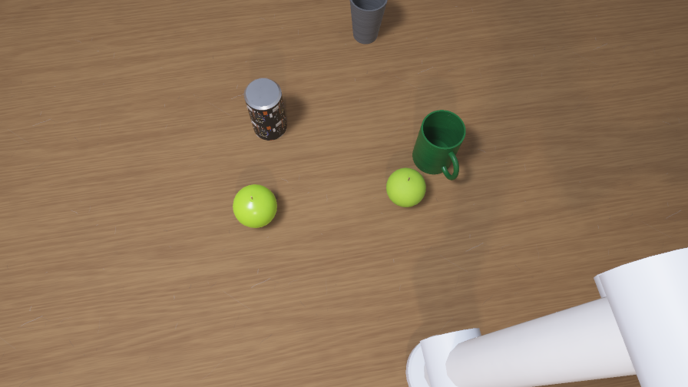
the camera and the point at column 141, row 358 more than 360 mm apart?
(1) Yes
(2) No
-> (1) Yes
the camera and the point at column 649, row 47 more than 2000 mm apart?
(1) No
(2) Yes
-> (1) No
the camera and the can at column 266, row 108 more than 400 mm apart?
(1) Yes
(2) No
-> (1) Yes
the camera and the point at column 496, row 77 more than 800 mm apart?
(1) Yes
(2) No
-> (1) Yes
